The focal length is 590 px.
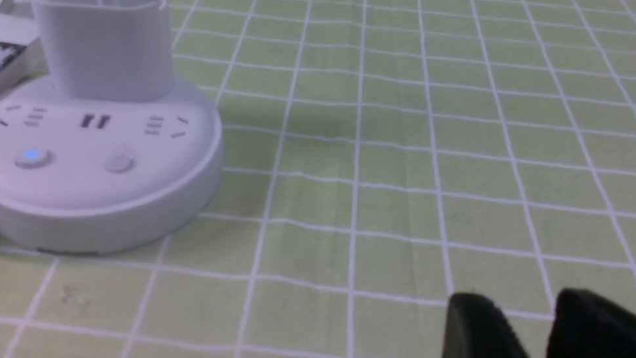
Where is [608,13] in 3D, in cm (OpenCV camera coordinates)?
(27.4, -15.6, 56.7)

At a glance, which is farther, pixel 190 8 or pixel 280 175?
pixel 190 8

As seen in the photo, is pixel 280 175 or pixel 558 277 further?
pixel 280 175

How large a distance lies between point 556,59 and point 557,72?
0.023 m

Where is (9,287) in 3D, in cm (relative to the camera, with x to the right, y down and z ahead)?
(-14.5, 5.1, 27.6)

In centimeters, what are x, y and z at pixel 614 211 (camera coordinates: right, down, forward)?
(17.5, 1.9, 35.4)

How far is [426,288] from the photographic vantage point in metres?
0.297

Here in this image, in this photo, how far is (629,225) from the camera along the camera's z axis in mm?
345

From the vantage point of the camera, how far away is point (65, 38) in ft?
1.020

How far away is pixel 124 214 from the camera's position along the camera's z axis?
0.283m

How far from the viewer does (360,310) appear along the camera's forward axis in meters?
0.283

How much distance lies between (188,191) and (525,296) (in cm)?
17.9

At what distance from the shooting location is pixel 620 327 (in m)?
0.091

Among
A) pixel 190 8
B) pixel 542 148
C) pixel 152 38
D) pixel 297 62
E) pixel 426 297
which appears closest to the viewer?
pixel 426 297

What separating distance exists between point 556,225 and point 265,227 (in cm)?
16.5

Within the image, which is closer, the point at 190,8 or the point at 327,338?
the point at 327,338

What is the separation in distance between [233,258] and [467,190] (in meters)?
0.148

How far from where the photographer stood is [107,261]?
292mm

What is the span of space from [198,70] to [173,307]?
21.2 cm

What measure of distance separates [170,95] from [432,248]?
17.3 centimetres

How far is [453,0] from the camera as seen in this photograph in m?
0.562

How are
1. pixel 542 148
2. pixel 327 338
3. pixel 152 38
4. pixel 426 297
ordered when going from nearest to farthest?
pixel 327 338 < pixel 426 297 < pixel 152 38 < pixel 542 148

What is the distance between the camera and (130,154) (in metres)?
0.304
